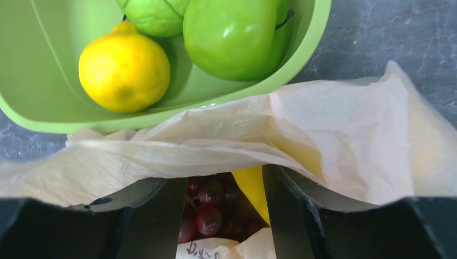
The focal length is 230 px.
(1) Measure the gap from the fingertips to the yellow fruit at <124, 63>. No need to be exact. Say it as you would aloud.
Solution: One hundred ten millimetres.
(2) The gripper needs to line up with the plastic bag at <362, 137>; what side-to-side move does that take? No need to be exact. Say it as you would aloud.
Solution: Right eighty-eight millimetres.
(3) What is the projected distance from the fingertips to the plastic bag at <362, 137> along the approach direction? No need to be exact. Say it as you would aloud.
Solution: Nine millimetres.
